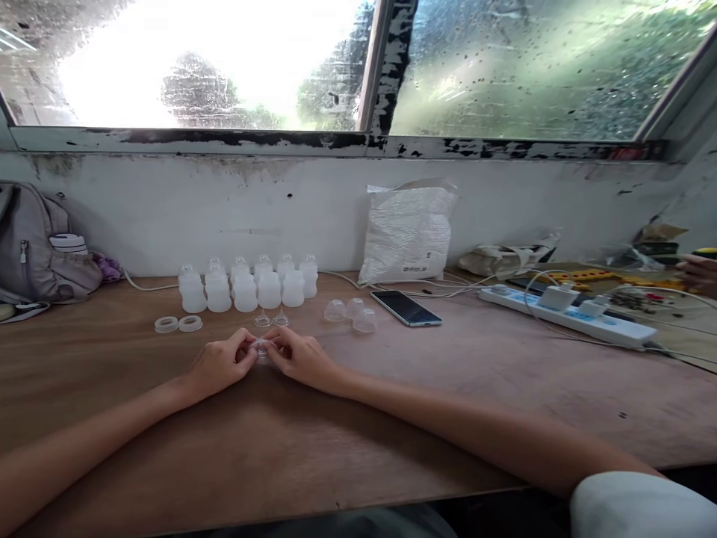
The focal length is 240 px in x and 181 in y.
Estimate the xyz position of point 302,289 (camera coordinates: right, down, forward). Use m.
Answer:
(-0.118, 0.060, 0.509)

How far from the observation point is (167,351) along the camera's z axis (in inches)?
12.13

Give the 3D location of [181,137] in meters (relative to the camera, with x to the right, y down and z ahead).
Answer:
(-0.406, -0.423, 0.465)

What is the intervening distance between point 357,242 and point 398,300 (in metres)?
0.261

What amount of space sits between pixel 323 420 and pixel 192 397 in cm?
15.6

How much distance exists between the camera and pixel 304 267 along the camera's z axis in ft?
1.739

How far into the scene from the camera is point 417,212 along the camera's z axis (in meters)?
0.657

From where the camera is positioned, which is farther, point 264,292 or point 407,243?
point 407,243

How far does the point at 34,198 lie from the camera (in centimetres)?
30.1

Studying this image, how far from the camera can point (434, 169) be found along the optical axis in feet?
2.448

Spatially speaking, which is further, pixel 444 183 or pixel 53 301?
pixel 444 183

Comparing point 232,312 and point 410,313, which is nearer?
point 232,312

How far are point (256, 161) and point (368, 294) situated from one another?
1.678 ft

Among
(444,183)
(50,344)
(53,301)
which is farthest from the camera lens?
(444,183)

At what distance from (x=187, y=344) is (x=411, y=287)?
22.77 inches

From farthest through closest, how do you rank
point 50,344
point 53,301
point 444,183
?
point 444,183 > point 53,301 > point 50,344

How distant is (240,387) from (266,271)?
28.5 centimetres

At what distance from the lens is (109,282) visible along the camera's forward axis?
45.9cm

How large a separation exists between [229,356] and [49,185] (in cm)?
68.5

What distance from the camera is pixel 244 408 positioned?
25.7cm

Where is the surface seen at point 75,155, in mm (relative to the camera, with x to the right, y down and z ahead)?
(-614, -347, 354)

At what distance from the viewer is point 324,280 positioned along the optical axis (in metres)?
0.689

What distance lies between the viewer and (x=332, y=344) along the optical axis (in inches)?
16.40
